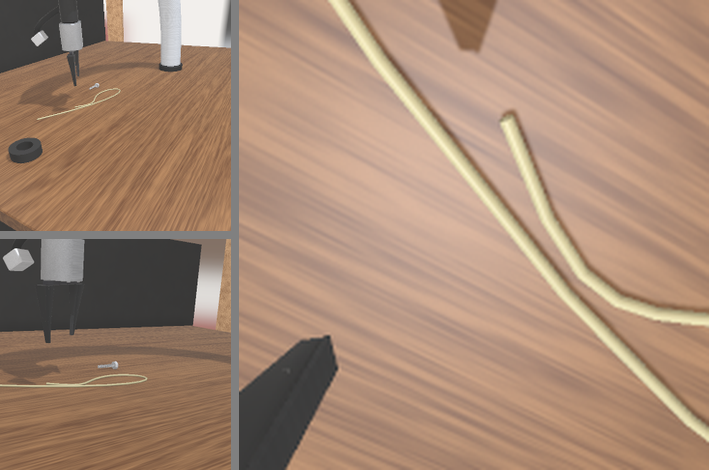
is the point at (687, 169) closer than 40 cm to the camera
Yes
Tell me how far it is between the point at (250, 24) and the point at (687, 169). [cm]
9.4
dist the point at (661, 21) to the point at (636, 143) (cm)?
2.6
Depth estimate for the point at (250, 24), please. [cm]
18.3
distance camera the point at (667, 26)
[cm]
16.8
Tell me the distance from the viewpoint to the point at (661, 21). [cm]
16.8
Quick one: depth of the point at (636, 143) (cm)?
18.0
